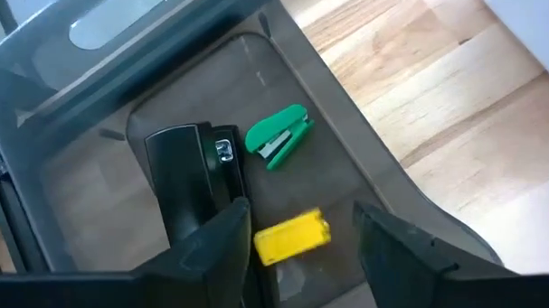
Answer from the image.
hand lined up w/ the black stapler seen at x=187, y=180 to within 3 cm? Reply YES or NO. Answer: NO
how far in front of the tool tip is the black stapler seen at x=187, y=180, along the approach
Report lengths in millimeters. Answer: It's 24 mm.
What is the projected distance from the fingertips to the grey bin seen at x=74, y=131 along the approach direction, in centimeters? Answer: Approx. 10.4 cm.
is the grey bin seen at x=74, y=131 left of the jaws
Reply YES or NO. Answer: YES
